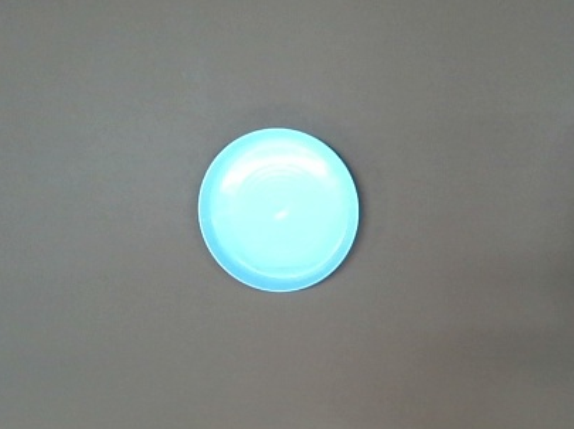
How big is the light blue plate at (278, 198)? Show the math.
True size ~ 18.3 cm
Opposite edges: (278, 129), (278, 290)
Size in pixels = 290 - 129 = 161 px
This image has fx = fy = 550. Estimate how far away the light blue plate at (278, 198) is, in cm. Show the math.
Distance from the camera = focal length * true size / size in pixels = 550 * 18.3 / 161 = 62.5 cm
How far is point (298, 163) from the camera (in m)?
0.625
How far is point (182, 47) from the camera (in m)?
0.618
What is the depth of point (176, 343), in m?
0.676
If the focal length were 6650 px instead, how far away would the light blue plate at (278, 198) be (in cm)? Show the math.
Distance from the camera = focal length * true size / size in pixels = 6650 * 18.3 / 161 = 755.9 cm
